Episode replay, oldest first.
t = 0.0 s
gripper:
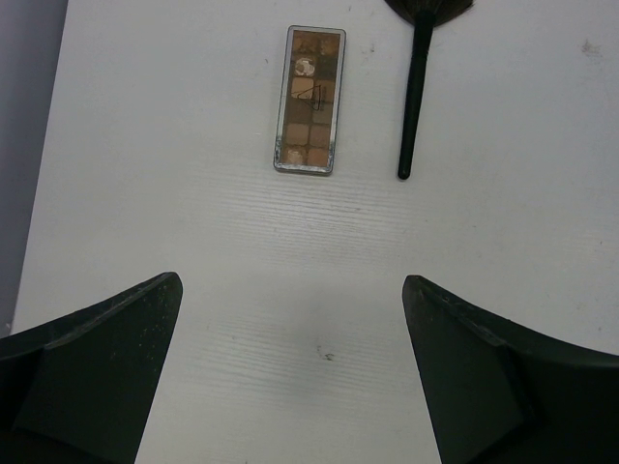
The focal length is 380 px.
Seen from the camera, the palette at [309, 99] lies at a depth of thirty-three centimetres.
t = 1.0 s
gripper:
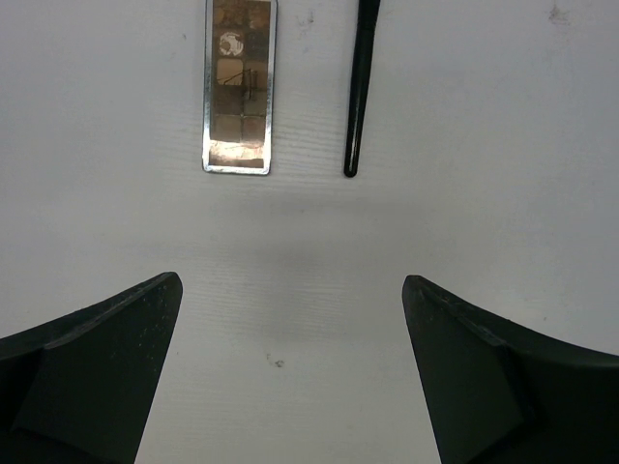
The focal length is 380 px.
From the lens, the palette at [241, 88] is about twenty-eight centimetres away.
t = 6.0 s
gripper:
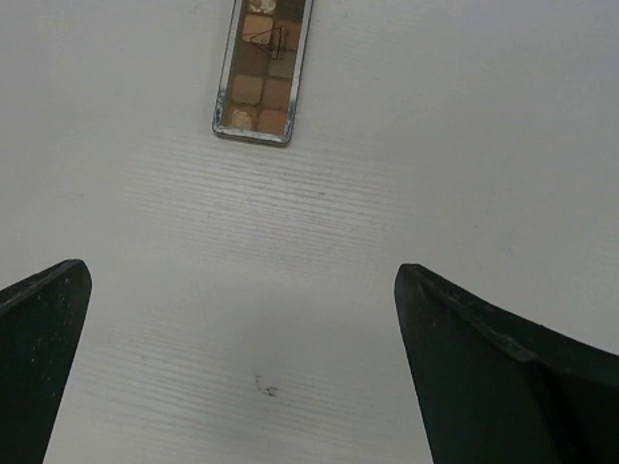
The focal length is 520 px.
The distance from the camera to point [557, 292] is thirty-five centimetres.
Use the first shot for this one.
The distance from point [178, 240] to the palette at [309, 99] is seventeen centimetres.
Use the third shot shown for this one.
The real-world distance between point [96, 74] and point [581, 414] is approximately thirty-four centimetres.
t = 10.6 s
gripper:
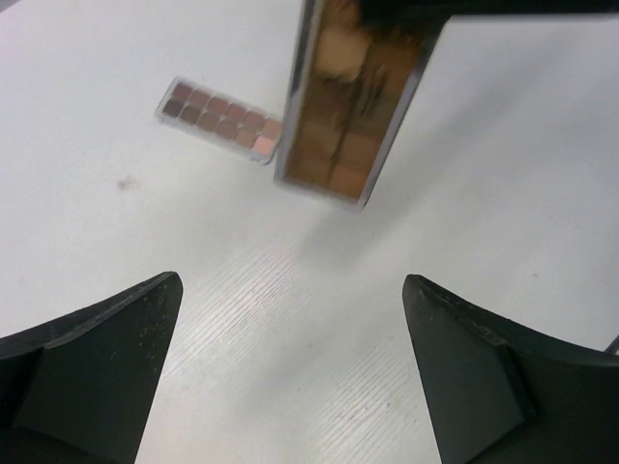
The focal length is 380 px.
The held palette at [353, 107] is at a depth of sixteen centimetres.
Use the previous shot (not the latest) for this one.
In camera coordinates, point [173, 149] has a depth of thirty-three centimetres.
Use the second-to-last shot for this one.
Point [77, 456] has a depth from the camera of thirty-two centimetres.
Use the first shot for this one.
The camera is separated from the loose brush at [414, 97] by thirty-two centimetres.
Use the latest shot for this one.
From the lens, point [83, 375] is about eight centimetres away.
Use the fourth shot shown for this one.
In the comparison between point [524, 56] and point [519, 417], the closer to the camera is point [519, 417].
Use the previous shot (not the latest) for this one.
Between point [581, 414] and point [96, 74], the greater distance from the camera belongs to point [96, 74].
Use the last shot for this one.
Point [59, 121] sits thirty-nine centimetres from the camera.
